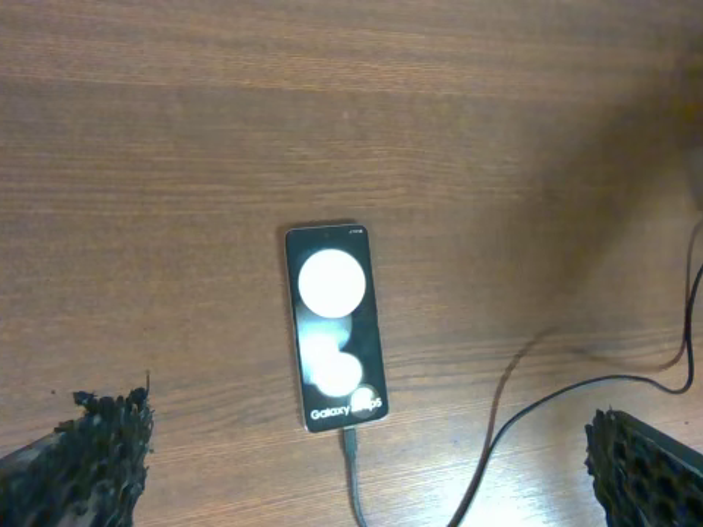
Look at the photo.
- forward distance from the gripper tips along the approach axis to the phone: 25.6 centimeters
- the phone lateral offset from jaws: left by 3.3 centimeters
